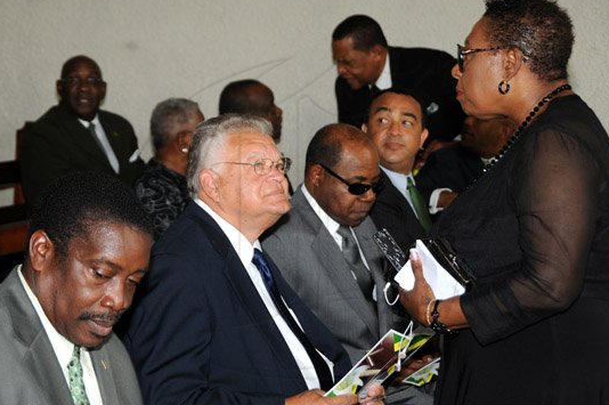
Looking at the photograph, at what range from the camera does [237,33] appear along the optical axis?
5.23 meters

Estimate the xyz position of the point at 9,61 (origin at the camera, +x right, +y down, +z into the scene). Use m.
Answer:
(-2.09, -1.00, 5.59)

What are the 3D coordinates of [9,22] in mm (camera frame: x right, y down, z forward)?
(-2079, -1271, 5548)

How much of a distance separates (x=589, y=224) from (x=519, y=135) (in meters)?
0.28

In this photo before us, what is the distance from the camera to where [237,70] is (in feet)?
17.2

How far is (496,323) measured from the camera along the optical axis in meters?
1.82

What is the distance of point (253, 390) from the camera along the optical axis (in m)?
2.12

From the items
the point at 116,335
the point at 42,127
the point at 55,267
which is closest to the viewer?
the point at 55,267

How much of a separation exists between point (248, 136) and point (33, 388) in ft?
3.68

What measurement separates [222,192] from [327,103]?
113 inches

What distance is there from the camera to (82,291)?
5.44ft

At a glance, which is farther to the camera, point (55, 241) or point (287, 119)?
point (287, 119)

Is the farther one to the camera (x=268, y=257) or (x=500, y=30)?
(x=268, y=257)

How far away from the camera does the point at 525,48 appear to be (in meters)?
1.89

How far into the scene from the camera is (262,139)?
2457 mm

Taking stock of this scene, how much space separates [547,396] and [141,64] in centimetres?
413

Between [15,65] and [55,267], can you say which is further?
[15,65]

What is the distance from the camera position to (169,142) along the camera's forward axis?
3766 mm

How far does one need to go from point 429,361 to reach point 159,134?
6.14 feet

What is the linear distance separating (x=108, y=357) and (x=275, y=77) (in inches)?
138

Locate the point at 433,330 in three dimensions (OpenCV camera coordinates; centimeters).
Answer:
(32, 31, 195)

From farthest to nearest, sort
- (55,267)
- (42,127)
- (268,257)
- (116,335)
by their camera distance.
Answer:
1. (42,127)
2. (268,257)
3. (116,335)
4. (55,267)

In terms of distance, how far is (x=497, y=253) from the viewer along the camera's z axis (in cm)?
189
